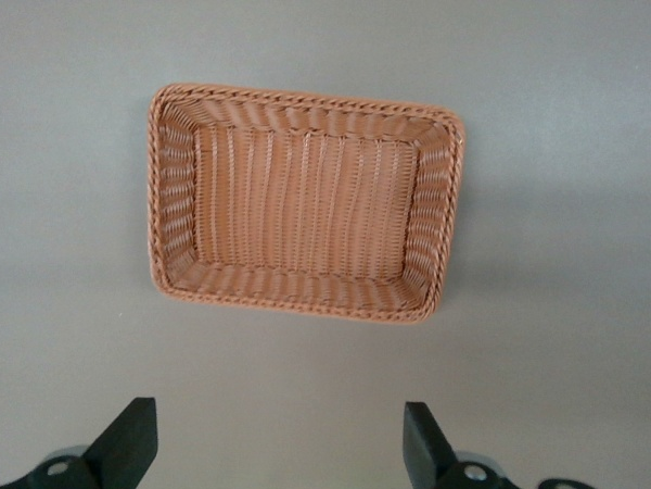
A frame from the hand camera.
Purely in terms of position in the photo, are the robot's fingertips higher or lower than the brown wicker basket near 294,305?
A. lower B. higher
A. lower
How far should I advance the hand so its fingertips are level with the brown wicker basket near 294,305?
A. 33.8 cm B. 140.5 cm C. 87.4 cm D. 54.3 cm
A. 33.8 cm
